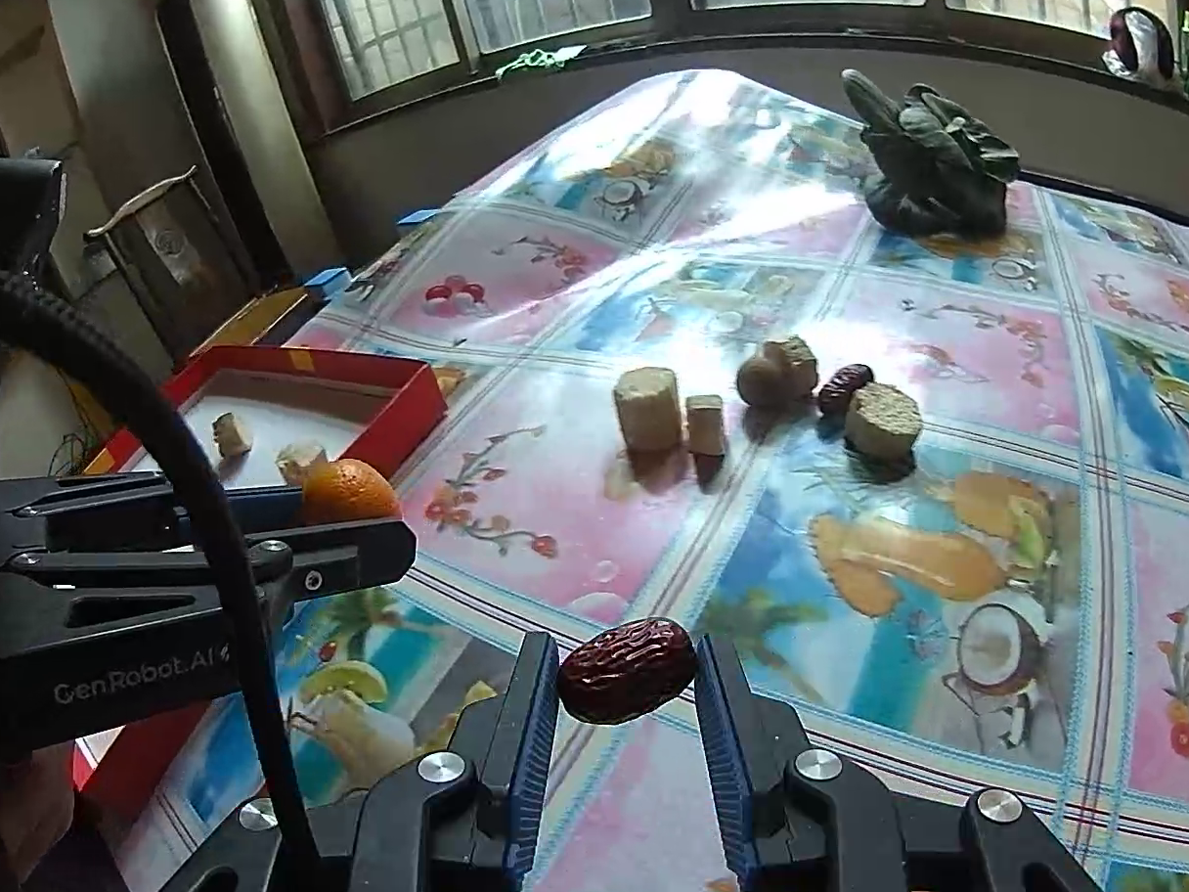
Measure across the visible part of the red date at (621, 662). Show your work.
True size: about 1.9 cm
Edge pixels: (607, 630), (645, 713)
Size in the image = sqrt((645 - 607)^2 + (713 - 630)^2) = 91 px
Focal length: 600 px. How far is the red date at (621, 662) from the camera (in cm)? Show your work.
Depth = focal length * true size / size in the image = 600 * 1.9 / 91 = 12.5 cm
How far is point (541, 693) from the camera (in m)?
0.101
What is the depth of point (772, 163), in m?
0.458
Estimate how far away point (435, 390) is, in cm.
29.8
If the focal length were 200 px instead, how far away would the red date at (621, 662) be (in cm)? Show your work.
Depth = focal length * true size / size in the image = 200 * 1.9 / 91 = 4.2 cm
